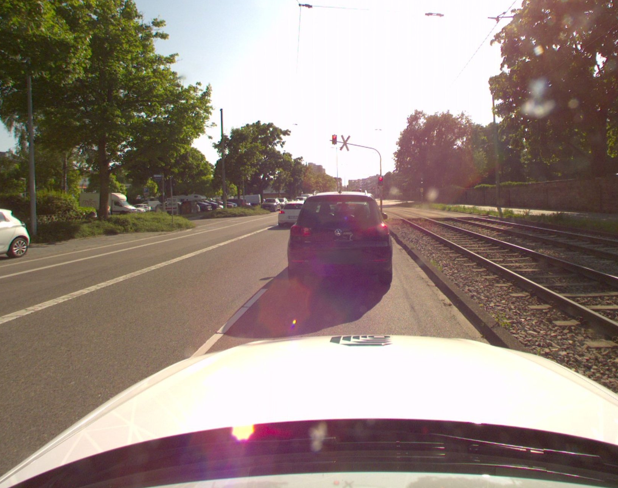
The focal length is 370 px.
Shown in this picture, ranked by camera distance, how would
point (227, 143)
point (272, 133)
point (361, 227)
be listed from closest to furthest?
point (361, 227)
point (227, 143)
point (272, 133)

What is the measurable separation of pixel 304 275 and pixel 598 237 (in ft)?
32.1

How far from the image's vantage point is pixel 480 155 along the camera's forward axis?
69751mm

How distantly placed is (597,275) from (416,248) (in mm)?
4745

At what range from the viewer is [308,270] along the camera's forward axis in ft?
21.1

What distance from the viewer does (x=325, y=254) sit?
593 cm

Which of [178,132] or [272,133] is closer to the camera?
[178,132]

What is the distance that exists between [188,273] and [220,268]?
0.67 meters

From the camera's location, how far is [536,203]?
26.9 m

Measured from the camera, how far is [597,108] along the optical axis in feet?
55.8

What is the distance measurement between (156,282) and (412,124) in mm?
67866

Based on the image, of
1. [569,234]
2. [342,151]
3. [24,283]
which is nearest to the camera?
[24,283]

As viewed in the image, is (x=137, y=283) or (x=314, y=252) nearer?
(x=314, y=252)

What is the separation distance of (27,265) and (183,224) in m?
12.1

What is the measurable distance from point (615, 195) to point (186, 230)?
24.2 meters

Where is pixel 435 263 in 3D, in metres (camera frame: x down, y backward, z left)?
(0.43, -7.99, -2.83)

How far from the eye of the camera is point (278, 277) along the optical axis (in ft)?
23.9

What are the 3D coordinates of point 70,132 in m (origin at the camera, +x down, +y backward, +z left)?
(-5.38, -18.67, 11.28)

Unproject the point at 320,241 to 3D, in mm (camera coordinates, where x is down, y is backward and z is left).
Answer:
(-55, -5972, -203)

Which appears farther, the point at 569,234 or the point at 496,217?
the point at 496,217

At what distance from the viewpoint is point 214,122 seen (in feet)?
80.0

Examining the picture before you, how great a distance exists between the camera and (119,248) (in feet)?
46.1

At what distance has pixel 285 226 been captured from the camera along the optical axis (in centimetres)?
1990
